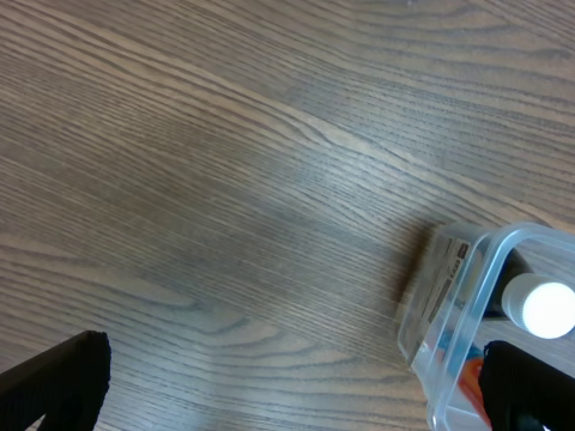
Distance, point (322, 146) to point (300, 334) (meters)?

It's about 0.146 m.

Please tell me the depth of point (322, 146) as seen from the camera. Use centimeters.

Point (322, 146) sits about 29.1 cm away.

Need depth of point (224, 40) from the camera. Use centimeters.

It's roughly 28.0 cm from the lens.

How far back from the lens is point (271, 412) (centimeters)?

That's 31.0 cm.

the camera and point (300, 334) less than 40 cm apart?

yes

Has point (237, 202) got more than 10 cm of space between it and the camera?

yes

